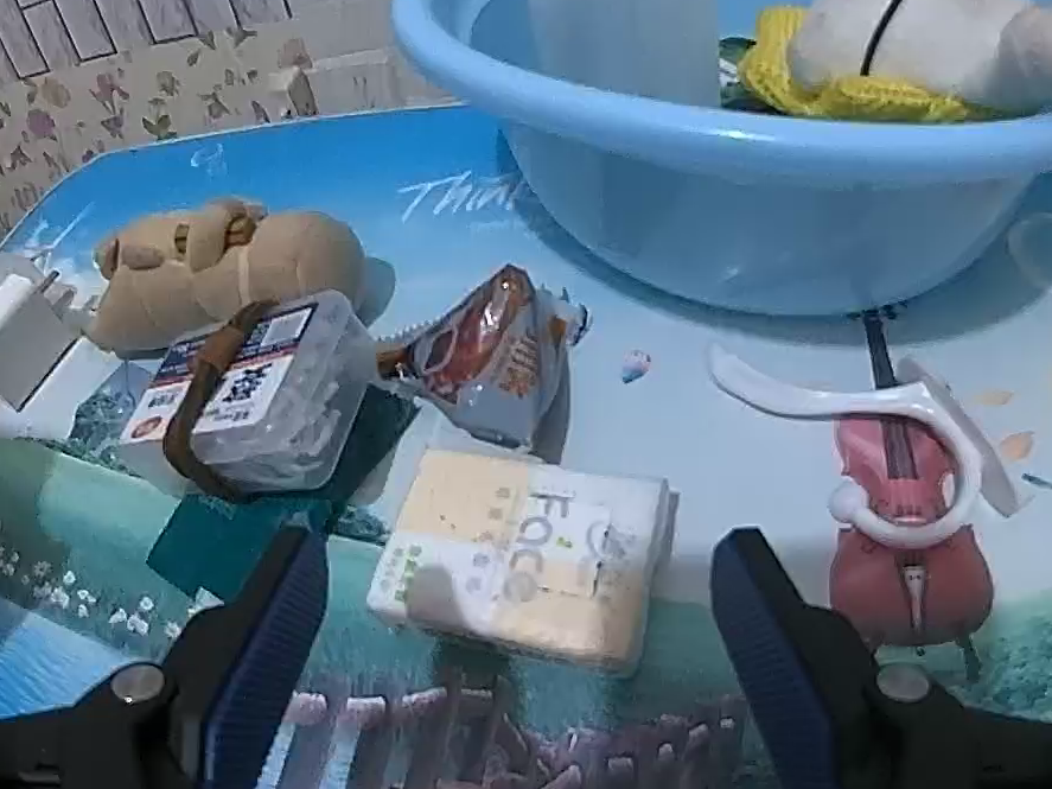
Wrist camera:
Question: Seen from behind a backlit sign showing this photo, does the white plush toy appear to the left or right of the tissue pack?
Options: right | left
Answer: left

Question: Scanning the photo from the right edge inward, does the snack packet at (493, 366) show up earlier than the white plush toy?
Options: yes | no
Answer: no

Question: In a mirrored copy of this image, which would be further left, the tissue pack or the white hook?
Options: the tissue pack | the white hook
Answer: the white hook

